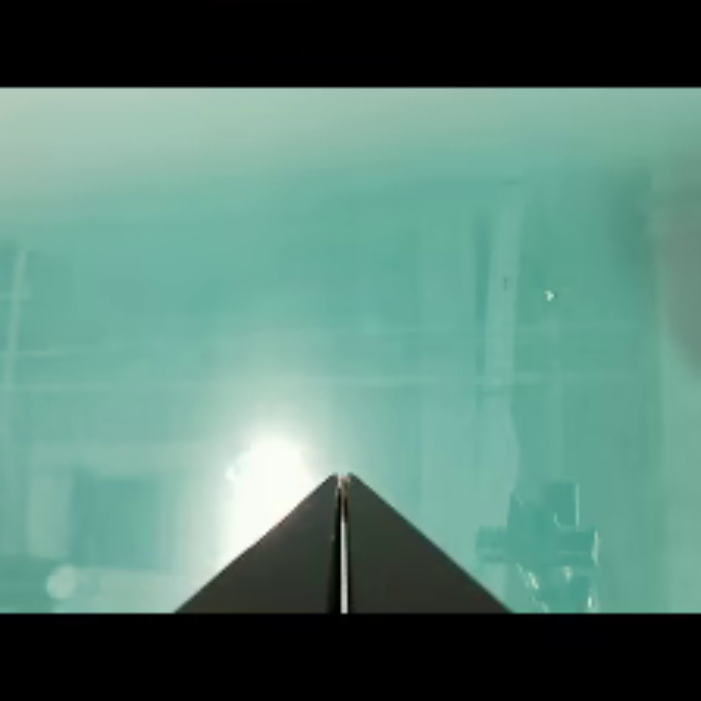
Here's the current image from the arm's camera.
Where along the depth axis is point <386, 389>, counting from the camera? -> 51.4 cm
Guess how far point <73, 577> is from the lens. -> 56.5 cm
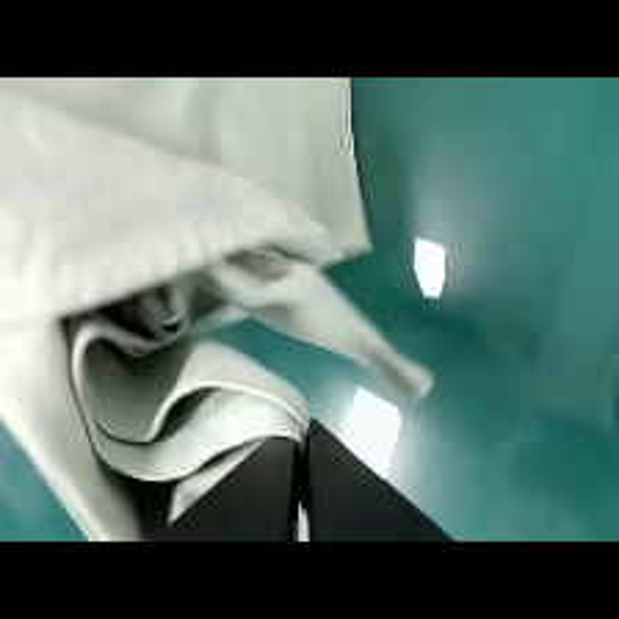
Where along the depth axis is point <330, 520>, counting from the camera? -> 11.1 cm
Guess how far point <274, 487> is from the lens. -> 12.4 cm
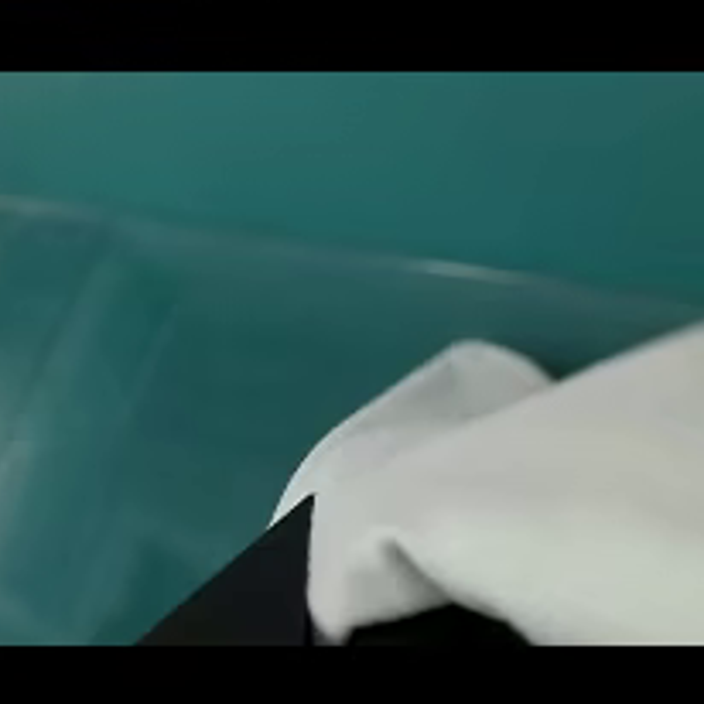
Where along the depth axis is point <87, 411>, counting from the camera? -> 54.7 cm
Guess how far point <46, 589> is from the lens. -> 48.9 cm
